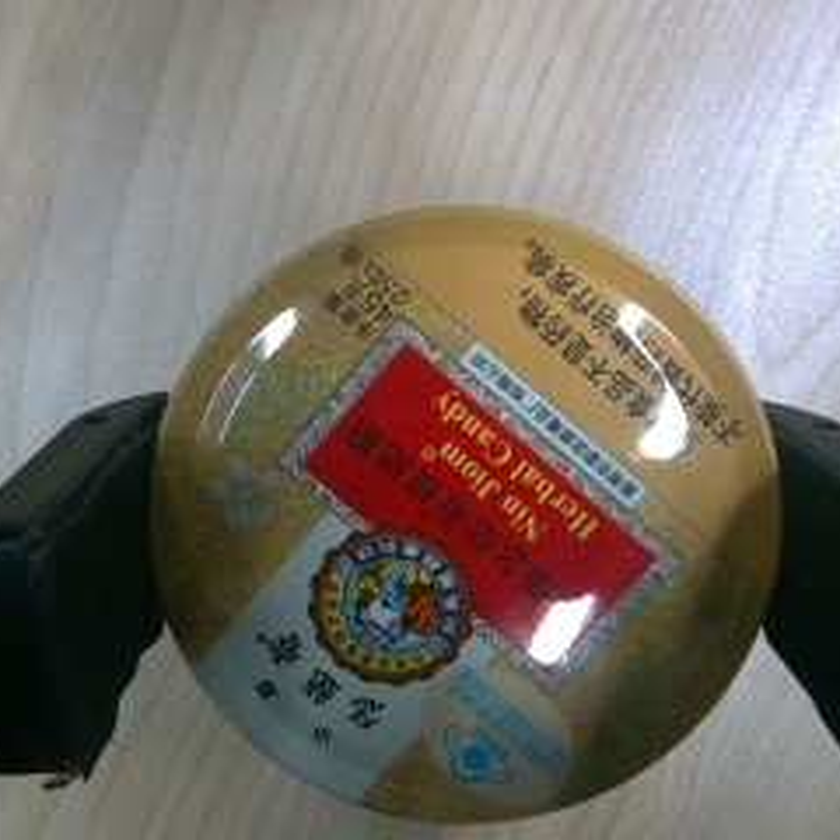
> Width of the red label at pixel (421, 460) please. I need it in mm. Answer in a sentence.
Side to side, the width of the red label at pixel (421, 460) is about 14 mm.
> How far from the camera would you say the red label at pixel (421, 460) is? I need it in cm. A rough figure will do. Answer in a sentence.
From the lens, the red label at pixel (421, 460) is about 8 cm away.
